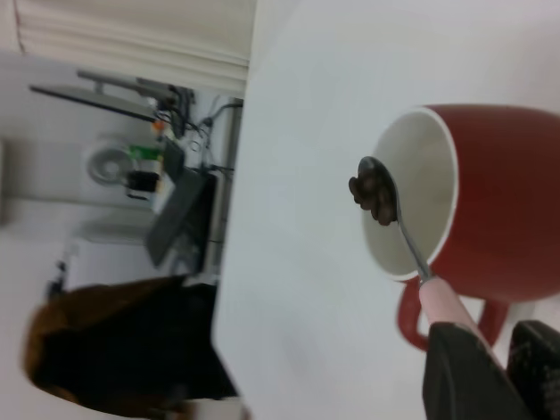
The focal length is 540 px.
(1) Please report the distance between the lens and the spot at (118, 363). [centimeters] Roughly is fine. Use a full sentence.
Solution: In camera coordinates, the spot at (118, 363) has a depth of 208 centimeters.
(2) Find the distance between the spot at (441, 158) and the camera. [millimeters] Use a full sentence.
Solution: The estimated depth of the spot at (441, 158) from the camera is 252 millimeters.
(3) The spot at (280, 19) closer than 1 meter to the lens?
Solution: yes
